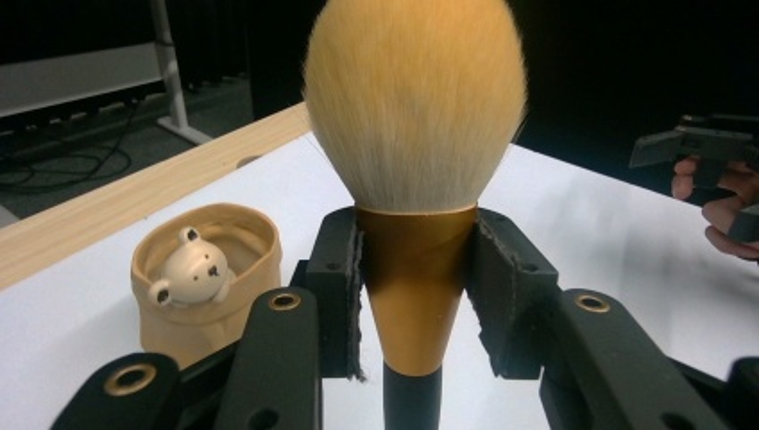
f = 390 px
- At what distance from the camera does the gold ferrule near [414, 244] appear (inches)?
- about 3.2 in
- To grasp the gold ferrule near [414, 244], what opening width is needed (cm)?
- about 2.2 cm
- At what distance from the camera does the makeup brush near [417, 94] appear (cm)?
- about 6.5 cm
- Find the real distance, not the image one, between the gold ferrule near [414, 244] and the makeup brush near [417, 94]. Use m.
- about 0.031 m
